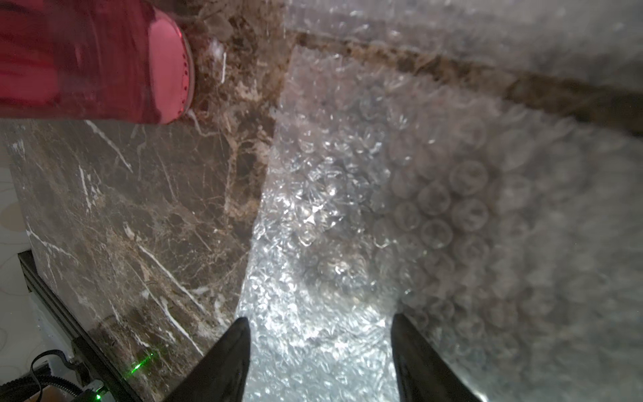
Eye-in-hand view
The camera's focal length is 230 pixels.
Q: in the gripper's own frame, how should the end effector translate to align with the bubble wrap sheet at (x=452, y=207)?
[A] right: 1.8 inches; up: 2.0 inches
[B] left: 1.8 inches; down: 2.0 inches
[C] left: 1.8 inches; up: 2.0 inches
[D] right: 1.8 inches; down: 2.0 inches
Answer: [A]
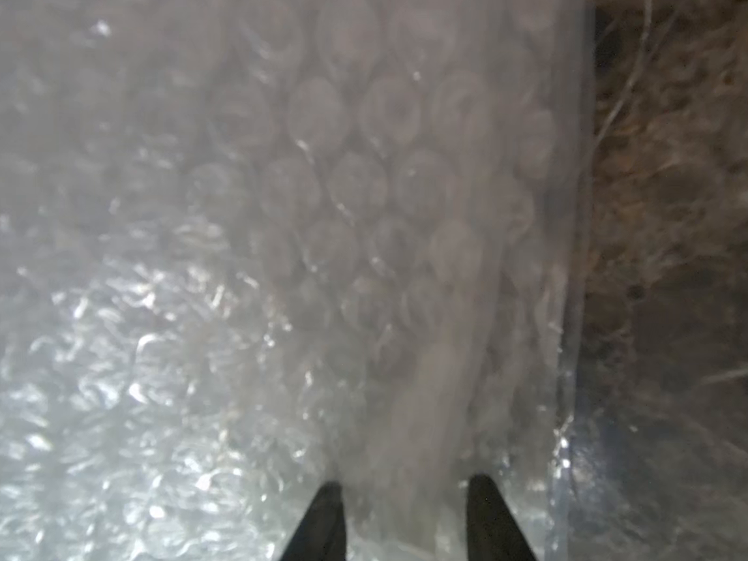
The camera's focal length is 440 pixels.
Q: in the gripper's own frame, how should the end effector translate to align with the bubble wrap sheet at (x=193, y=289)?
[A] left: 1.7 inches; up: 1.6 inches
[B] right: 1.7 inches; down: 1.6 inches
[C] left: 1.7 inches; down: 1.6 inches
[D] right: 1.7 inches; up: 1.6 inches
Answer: [A]
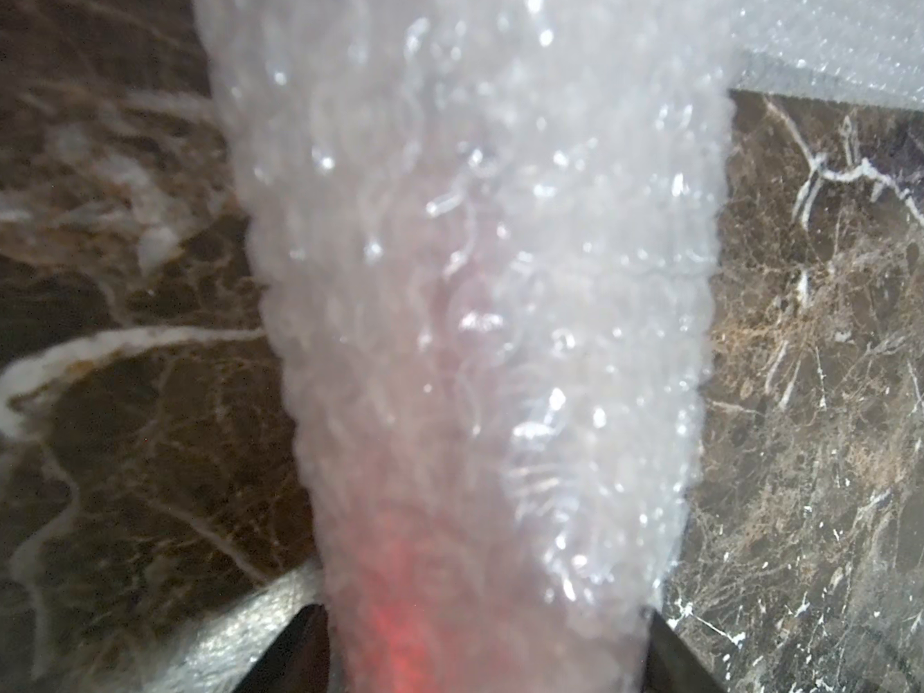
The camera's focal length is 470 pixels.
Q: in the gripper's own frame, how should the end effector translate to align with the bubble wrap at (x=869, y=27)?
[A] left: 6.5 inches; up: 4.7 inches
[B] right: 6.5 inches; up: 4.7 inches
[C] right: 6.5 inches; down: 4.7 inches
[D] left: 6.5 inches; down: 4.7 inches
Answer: [B]
